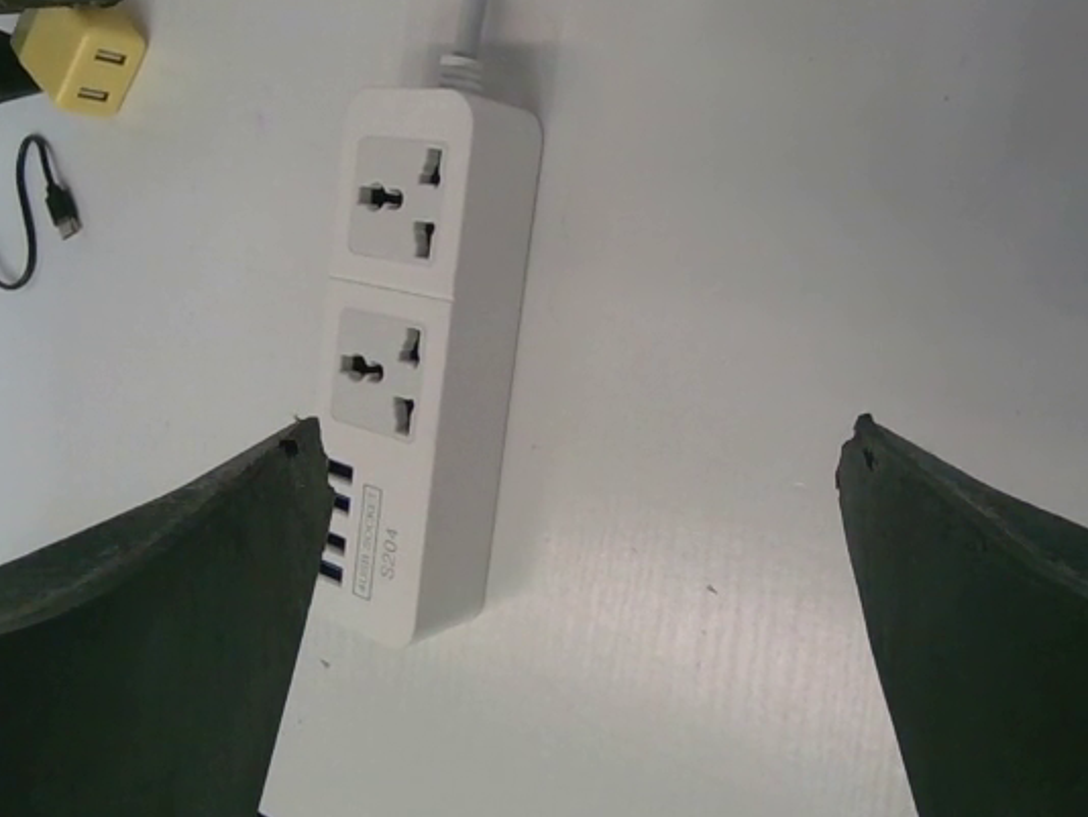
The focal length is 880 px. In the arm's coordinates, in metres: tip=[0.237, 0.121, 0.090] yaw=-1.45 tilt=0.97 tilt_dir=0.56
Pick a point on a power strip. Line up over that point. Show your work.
Power strip: at (439, 168)
Going straight down, the gripper lands at: (769, 389)
Gap right in the image ~ -0.087 m
Gap up in the image ~ 0.060 m
Image right, in the arm's axes = (cos(yaw), sin(yaw)) = (cos(-1.45), sin(-1.45)) = (0.121, -0.993)
Image up, in the arm's axes = (-sin(yaw), cos(yaw)) = (0.993, 0.121)
Move = gap right * image right + gap up * image up = -0.087 * (0.121, -0.993) + 0.060 * (0.993, 0.121) = (0.049, 0.094) m
Target = tip + move = (0.237, 0.121) + (0.049, 0.094) = (0.286, 0.215) m
Distance to move = sqrt(0.049**2 + 0.094**2) = 0.106 m
Lined up already (within 0.02 m)? 0.106 >= 0.02, so no
